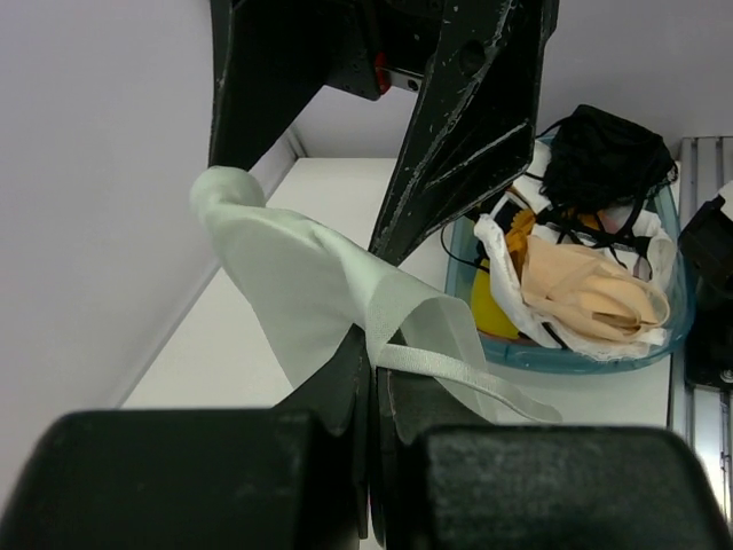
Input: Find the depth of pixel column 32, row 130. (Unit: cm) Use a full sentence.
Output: In camera coordinates, pixel column 32, row 130 has a depth of 56.1 cm.
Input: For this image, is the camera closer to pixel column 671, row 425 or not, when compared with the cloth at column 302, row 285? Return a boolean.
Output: false
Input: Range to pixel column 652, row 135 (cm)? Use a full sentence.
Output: Pixel column 652, row 135 sits 54.5 cm from the camera.
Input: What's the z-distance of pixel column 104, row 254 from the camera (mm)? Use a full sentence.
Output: Pixel column 104, row 254 appears at a camera distance of 661 mm.
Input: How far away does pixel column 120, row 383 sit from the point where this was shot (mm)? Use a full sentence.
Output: In camera coordinates, pixel column 120, row 383 has a depth of 706 mm.
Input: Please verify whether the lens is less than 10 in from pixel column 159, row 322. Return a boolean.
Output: false
